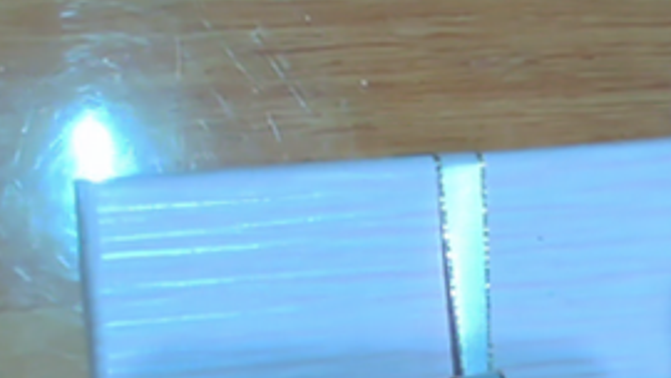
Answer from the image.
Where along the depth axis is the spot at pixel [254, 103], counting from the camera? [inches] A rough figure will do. 12 inches.
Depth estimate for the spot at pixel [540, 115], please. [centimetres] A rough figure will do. 33 centimetres.
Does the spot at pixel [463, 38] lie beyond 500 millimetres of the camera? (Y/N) N.
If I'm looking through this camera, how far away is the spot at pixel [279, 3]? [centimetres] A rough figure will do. 32 centimetres.
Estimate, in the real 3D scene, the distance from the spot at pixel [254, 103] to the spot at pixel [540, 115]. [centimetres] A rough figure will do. 8 centimetres.
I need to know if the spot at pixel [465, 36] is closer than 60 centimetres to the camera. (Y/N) Y.
